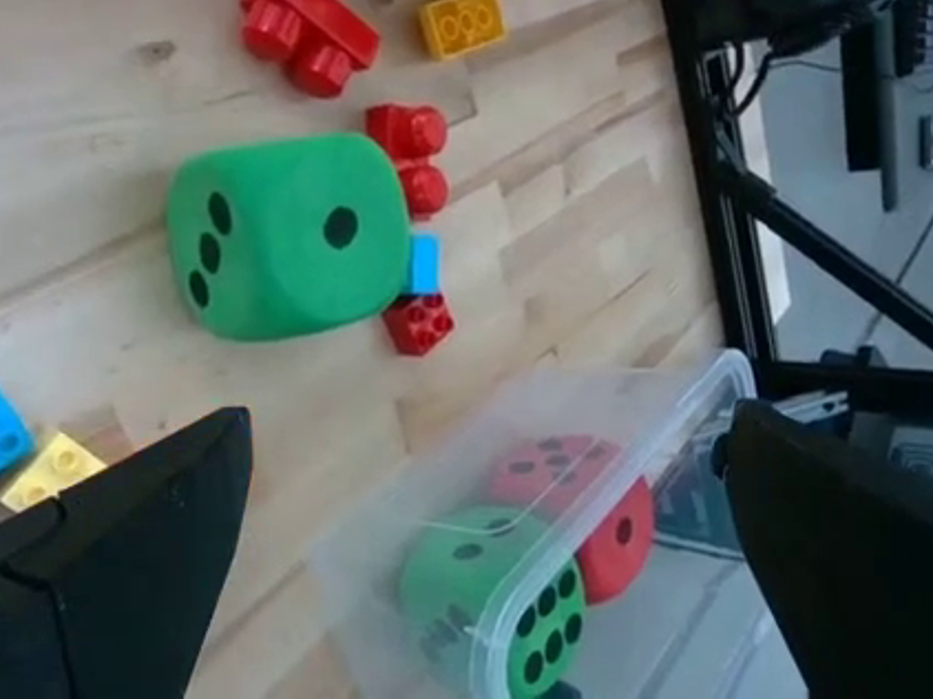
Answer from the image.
The lateral offset of the green block near 288,213 from the gripper fingertips is 6 cm left.
Ignoring sideways offset, the green block near 288,213 is ahead of the fingertips along the gripper's axis by 17 cm.
